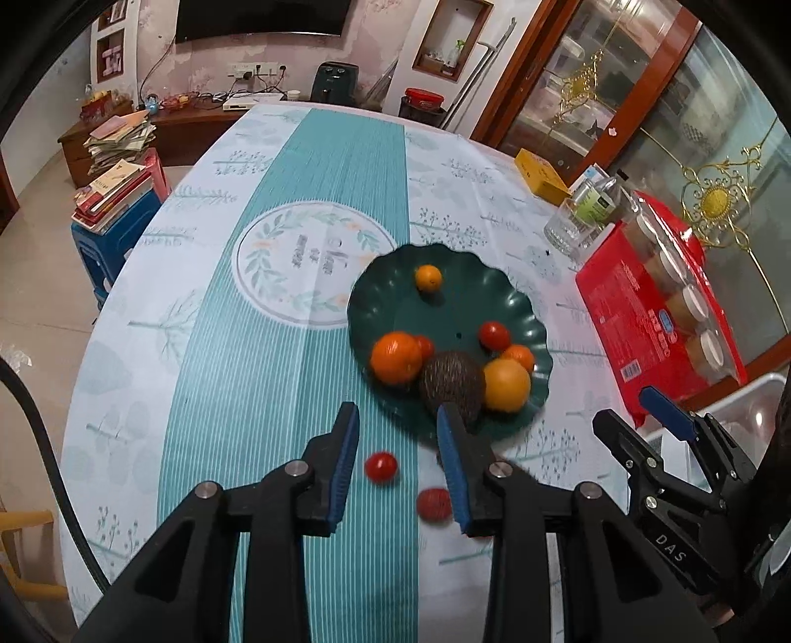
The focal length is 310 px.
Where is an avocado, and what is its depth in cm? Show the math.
Pixel: (451, 376)
Edges: (419, 376), (483, 395)
Size in the image = sqrt((483 - 419)^2 + (395 - 376)^2) = 67 px
Actual size ≈ 5.8 cm
Depth = focal length * actual size / size in the image = 310 * 5.8 / 67 = 26.8 cm
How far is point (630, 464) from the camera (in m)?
0.115
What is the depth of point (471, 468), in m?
0.079
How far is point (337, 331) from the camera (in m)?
0.301
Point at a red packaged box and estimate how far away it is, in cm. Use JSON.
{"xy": [641, 287], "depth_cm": 33.2}
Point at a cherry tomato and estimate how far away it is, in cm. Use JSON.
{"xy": [383, 465], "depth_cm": 22.8}
